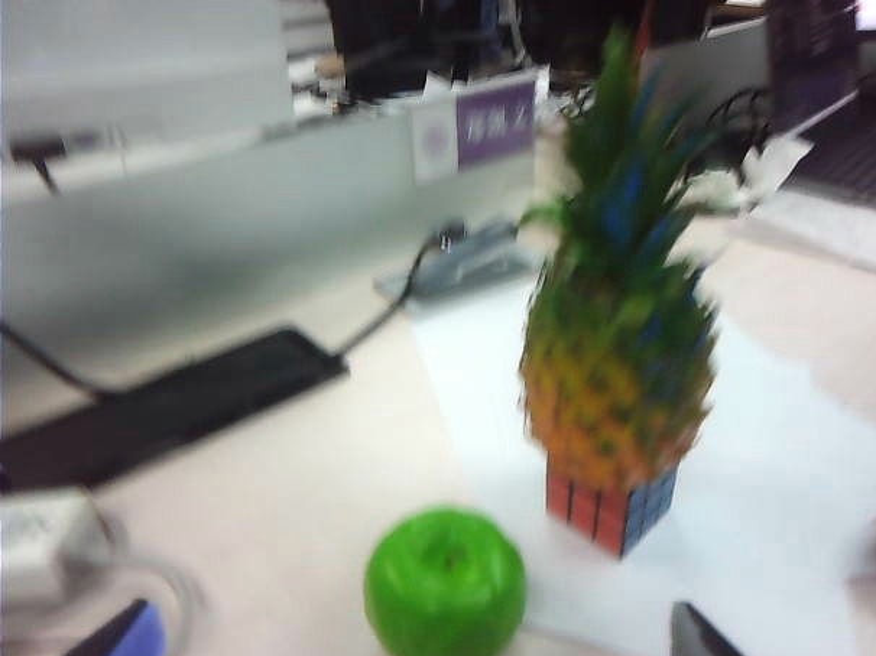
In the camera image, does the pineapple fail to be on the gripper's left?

yes

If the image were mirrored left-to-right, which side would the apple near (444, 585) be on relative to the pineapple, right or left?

right

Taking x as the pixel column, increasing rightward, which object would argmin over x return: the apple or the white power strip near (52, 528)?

the white power strip

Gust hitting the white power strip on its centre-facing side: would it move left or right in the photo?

left

